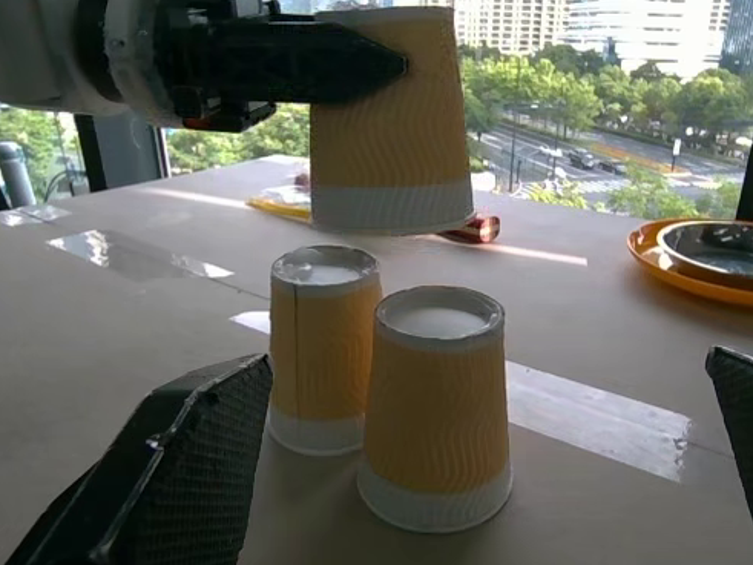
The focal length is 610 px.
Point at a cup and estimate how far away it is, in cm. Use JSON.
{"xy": [434, 472], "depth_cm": 25.1}
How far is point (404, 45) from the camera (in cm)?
23.5
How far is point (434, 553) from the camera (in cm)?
24.4
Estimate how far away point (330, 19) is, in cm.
23.4
